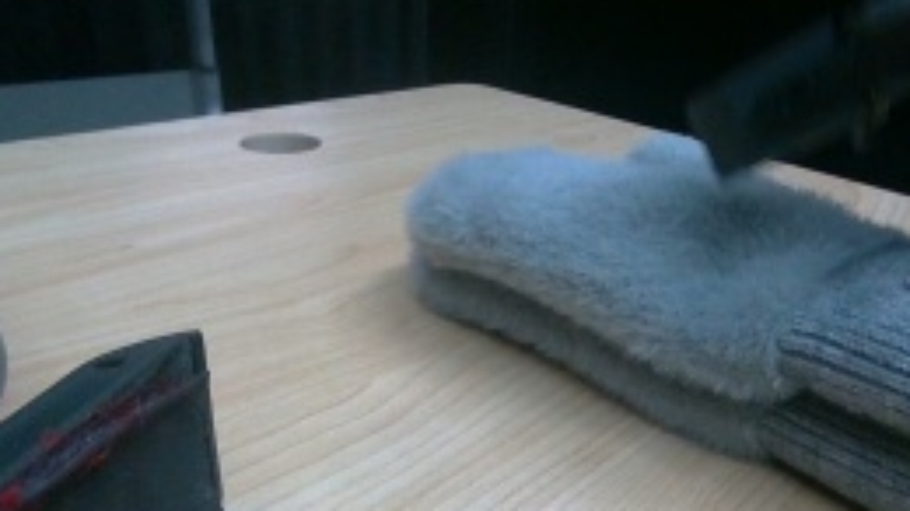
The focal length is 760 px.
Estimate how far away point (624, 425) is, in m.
0.234
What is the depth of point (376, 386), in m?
0.242
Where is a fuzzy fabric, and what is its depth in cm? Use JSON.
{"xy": [708, 292], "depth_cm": 21.2}
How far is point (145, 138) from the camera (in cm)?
47.3
